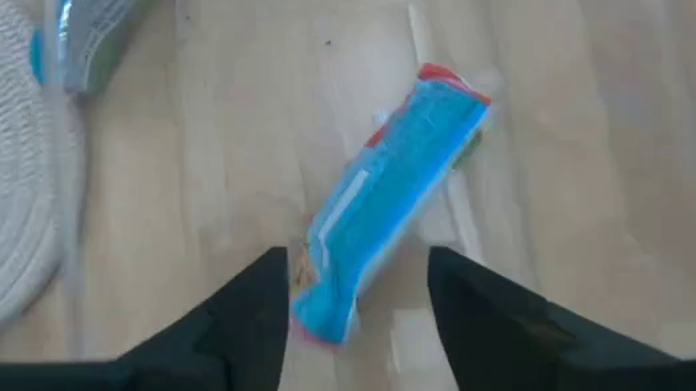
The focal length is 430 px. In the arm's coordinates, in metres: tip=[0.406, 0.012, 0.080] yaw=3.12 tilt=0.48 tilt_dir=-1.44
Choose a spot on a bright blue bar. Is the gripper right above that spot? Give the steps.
Bright blue bar: at (390, 199)
Going straight down, the gripper lands at: (359, 263)
Offset right in the picture ≈ 0.011 m
Offset up in the picture ≈ 0.024 m
Picture right, in the arm's axes = (cos(yaw), sin(yaw)) = (cos(3.12), sin(3.12)) = (-1.000, 0.022)
Picture up, in the arm's axes = (-sin(yaw), cos(yaw)) = (-0.022, -1.000)
Move = offset right * picture right + offset up * picture up = 0.011 * (-1.000, 0.022) + 0.024 * (-0.022, -1.000) = (-0.012, -0.024) m
New position = tip + move = (0.406, 0.012) + (-0.012, -0.024) = (0.394, -0.012) m
Length of the move = sqrt((-0.012)^2 + (-0.024)^2) = 0.027 m
Lined up (within 0.02 m)? 0.027 >= 0.02, so no
